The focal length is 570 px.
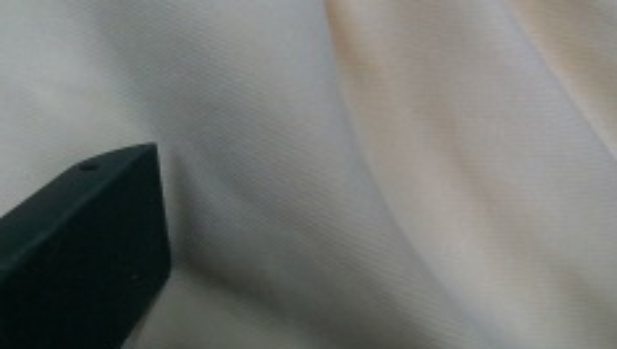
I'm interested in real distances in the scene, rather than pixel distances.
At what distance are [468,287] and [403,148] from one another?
0.077 ft

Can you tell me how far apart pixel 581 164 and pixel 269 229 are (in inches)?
1.90

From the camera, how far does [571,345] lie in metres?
0.081

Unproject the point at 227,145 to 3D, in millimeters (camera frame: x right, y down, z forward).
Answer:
(-12, -4, 88)

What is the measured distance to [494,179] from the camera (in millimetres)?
85

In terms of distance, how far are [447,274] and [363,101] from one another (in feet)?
0.099

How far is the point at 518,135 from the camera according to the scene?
84 mm

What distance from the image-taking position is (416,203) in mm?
88

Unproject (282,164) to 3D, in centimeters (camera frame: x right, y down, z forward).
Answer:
(-0.4, -0.2, 8.4)

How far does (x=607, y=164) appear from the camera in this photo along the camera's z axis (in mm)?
83

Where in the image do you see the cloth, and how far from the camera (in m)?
(384,74), 0.091 m

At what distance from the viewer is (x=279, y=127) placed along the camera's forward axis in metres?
0.084

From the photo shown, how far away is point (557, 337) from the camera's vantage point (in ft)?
0.266

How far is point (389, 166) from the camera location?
0.090m

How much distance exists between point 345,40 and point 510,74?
2.7cm
